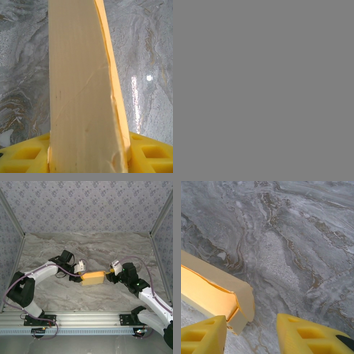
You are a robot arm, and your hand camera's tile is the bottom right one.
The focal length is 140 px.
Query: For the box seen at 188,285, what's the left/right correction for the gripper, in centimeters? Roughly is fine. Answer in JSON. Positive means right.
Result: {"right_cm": -6}
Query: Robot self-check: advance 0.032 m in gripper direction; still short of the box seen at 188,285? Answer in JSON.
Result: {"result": true}
